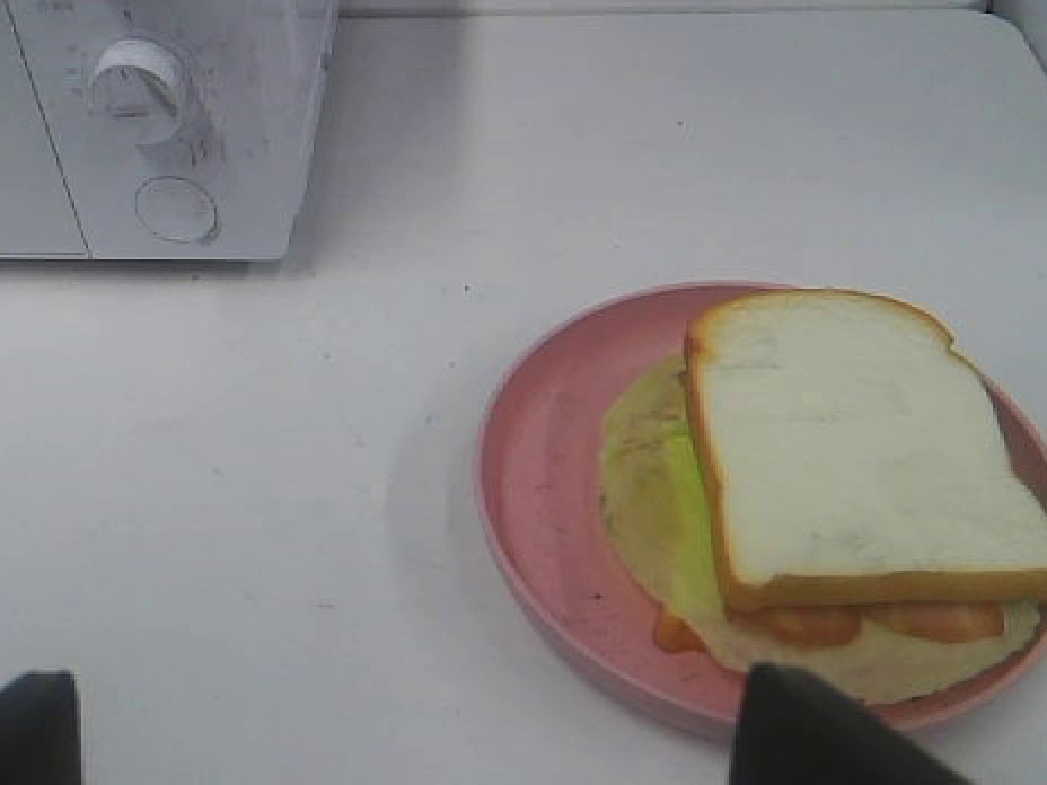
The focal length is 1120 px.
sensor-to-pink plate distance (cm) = 44.5
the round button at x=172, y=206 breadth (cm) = 3.5
